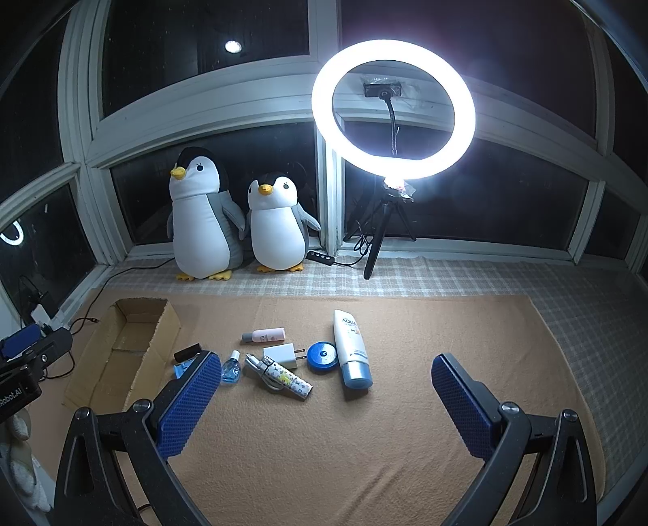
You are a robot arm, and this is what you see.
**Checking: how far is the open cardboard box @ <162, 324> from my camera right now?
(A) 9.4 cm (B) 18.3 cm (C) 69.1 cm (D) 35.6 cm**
(D) 35.6 cm

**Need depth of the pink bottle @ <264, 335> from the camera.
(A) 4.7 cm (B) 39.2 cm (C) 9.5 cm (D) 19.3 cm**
(B) 39.2 cm

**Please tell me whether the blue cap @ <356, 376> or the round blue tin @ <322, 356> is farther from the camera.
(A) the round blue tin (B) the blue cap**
(A) the round blue tin

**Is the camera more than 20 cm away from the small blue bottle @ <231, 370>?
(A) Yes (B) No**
(A) Yes

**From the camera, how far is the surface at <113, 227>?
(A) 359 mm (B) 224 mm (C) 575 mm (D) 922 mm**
(C) 575 mm

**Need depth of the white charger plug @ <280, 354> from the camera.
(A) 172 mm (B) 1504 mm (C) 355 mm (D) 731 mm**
(C) 355 mm

